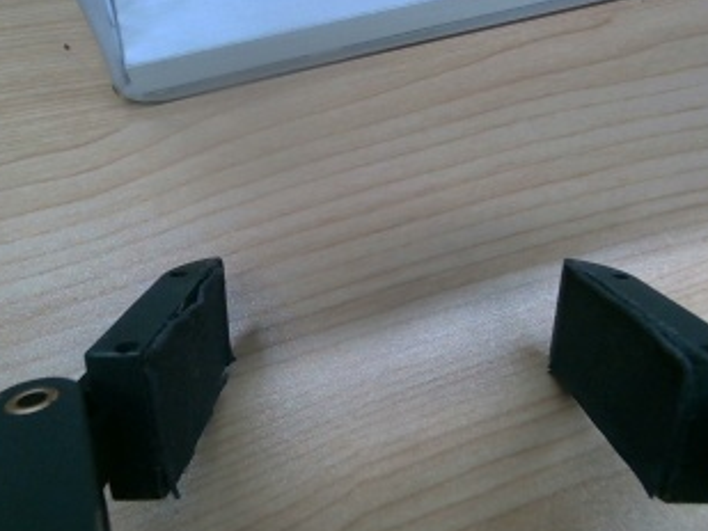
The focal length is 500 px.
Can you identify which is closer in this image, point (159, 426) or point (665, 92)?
point (159, 426)

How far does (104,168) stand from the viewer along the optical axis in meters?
0.132

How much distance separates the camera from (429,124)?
141 mm

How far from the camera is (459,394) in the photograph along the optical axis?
0.345 feet

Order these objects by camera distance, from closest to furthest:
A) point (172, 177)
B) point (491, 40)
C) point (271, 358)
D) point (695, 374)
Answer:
point (695, 374) → point (271, 358) → point (172, 177) → point (491, 40)

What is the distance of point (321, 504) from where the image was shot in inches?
3.72

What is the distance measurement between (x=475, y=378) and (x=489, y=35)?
11.3 cm

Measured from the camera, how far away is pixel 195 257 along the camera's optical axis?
120 millimetres

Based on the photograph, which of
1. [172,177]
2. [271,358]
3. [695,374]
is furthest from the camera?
[172,177]

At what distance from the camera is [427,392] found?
10.5 cm

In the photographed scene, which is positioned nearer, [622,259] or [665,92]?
[622,259]

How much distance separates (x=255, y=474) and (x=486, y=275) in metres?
0.067

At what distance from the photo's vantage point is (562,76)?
5.96 inches

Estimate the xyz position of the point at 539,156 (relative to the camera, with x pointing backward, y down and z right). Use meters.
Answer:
(-0.136, -0.030, 0.050)

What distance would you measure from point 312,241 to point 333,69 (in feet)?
0.201

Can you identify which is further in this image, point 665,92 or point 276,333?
point 665,92

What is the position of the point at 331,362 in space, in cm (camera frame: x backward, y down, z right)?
(-10.8, 2.1, -0.5)

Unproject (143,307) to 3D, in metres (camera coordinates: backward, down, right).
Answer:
(-0.074, 0.006, -0.032)

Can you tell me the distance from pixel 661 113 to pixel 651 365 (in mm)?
107

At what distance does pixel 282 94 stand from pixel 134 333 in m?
0.099

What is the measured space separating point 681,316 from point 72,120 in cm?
15.3

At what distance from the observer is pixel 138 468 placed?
6.7 centimetres

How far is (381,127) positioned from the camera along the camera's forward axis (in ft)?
0.461
